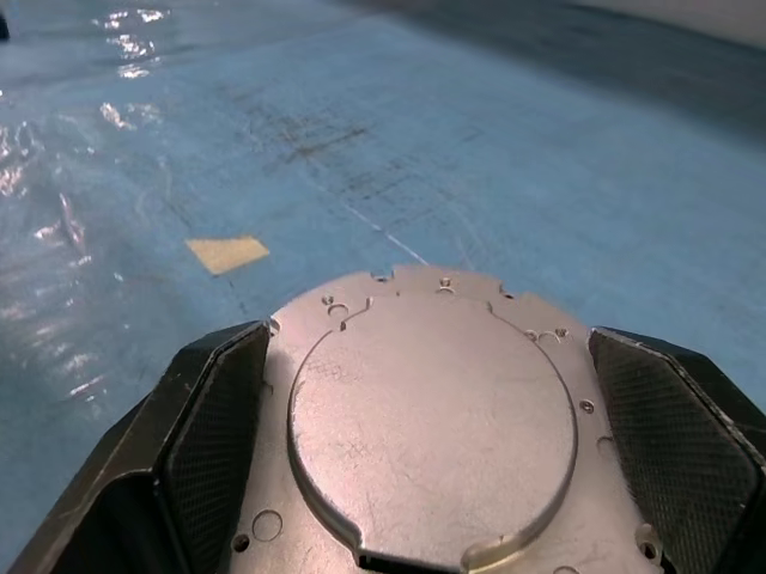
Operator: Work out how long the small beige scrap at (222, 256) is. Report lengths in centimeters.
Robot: 2.8 cm.
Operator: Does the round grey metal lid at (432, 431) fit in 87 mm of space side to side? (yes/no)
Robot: Yes.
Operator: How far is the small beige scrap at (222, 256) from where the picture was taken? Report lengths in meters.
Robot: 0.189 m.
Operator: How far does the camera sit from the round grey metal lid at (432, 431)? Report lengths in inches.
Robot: 3.2 in.
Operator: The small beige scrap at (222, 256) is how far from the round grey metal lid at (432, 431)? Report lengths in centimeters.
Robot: 13.4 cm.
